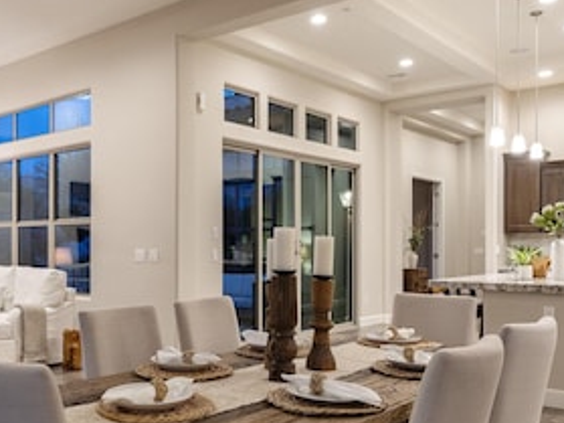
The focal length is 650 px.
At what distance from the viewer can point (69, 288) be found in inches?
258

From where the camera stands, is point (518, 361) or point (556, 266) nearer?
point (518, 361)

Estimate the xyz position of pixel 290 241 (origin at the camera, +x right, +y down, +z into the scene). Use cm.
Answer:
(2, 10, 219)

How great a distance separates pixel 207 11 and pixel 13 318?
3143mm

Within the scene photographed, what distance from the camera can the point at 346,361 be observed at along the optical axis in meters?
2.53

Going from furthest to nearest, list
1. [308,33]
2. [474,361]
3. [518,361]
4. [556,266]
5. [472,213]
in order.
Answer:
[472,213], [308,33], [556,266], [518,361], [474,361]

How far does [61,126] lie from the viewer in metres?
6.86

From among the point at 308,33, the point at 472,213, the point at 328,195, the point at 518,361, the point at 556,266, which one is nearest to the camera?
the point at 518,361

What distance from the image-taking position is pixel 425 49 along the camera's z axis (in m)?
7.02

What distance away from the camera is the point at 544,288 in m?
5.02

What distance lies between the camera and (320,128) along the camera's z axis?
799 centimetres

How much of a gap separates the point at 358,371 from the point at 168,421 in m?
0.93

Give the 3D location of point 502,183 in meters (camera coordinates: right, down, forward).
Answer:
(2.69, -0.33, 8.80)

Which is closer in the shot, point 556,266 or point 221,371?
point 221,371

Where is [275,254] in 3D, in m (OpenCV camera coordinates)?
(-0.03, 0.14, 2.18)

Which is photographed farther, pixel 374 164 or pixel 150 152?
pixel 374 164

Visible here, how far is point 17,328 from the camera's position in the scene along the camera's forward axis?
5373mm

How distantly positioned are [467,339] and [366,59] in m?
4.95

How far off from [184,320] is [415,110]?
6.89m

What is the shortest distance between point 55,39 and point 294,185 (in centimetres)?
304

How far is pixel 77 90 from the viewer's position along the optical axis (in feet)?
21.6

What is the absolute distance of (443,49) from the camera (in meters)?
7.05

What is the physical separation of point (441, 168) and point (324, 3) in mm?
6638
